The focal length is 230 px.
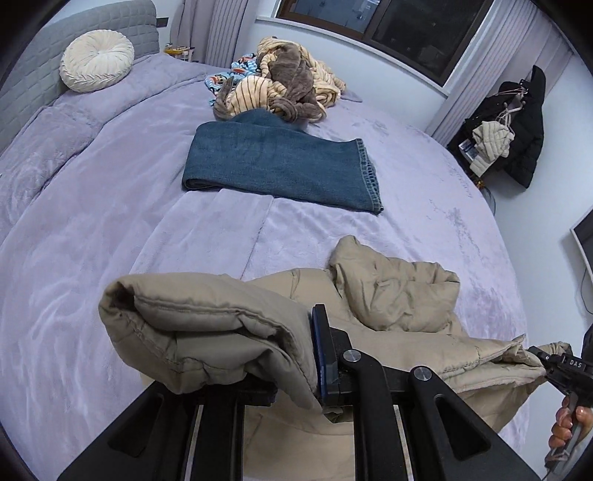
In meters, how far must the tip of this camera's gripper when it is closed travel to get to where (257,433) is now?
0.19

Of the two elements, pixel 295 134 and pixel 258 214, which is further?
pixel 295 134

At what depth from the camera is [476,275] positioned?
0.51m

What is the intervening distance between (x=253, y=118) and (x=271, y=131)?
6.0cm

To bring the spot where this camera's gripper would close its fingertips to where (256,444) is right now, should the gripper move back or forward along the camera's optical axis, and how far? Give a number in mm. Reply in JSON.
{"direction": "forward", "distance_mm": 57}

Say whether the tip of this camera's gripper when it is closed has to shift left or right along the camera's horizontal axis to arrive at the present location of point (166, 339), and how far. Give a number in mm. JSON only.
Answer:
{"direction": "left", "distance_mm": 38}

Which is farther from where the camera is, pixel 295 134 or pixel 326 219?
pixel 295 134

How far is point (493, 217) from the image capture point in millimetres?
732

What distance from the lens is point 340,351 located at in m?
0.08

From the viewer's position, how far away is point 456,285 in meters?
0.33

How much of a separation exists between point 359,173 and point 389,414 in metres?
0.54

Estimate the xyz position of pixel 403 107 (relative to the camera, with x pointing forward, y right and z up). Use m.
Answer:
(1.325, 0.784, 1.081)

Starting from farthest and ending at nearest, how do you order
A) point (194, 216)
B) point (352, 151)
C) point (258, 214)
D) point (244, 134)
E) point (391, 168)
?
point (391, 168)
point (352, 151)
point (244, 134)
point (258, 214)
point (194, 216)

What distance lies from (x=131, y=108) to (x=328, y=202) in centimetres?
65.0

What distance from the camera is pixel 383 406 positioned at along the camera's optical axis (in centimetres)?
5.1

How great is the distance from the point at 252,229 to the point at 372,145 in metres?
0.59

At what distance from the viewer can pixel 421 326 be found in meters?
0.32

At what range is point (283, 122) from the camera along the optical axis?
0.50 m

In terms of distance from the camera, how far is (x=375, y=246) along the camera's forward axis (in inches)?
17.07

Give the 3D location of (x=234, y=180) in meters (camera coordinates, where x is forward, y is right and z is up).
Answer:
(0.400, -0.118, 0.134)

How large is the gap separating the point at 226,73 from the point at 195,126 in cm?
39.7

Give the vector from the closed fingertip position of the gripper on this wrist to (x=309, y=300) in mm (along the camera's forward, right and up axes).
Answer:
(173, 16, -30)

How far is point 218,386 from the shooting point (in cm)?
6.1

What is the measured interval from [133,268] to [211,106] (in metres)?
0.51

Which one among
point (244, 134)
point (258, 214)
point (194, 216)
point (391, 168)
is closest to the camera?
point (194, 216)

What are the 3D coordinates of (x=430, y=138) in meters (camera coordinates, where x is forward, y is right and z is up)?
(1.052, 0.771, 0.664)

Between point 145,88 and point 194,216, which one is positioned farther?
point 145,88
